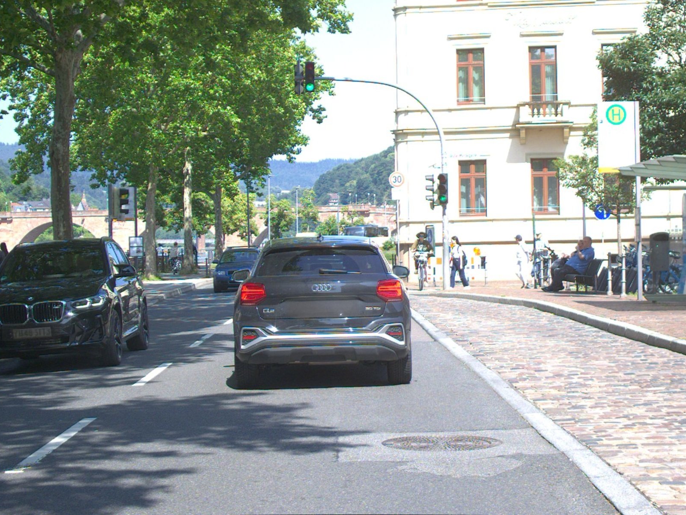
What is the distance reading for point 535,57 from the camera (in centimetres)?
5452

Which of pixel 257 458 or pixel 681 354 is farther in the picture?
pixel 681 354

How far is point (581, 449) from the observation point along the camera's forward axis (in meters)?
9.97

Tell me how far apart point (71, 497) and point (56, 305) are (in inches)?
394

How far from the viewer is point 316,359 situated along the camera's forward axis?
45.0 ft

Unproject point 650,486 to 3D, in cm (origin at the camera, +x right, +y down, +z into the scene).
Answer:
(174, 129, 831)

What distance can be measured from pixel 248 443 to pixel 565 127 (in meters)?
44.9

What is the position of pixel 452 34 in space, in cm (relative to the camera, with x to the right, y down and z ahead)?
(412, -827, 5497)

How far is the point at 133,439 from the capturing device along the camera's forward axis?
11308 millimetres

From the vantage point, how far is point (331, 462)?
9.67m

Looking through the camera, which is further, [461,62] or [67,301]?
[461,62]

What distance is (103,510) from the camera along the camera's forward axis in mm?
8272

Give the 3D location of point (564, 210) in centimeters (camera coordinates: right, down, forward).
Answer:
(822, -171, 5457)

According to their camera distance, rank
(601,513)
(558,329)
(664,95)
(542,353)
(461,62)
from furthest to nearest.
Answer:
(461,62)
(664,95)
(558,329)
(542,353)
(601,513)

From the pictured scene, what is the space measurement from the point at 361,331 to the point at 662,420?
3.37m

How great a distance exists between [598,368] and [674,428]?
189 inches

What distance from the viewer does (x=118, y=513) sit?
820 centimetres

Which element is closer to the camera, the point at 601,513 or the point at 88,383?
the point at 601,513

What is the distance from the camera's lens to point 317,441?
10.7 metres

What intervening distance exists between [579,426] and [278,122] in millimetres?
48407

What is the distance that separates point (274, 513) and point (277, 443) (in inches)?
102

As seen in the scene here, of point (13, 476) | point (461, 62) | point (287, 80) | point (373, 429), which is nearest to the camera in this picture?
point (13, 476)

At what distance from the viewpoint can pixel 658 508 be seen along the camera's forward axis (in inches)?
305
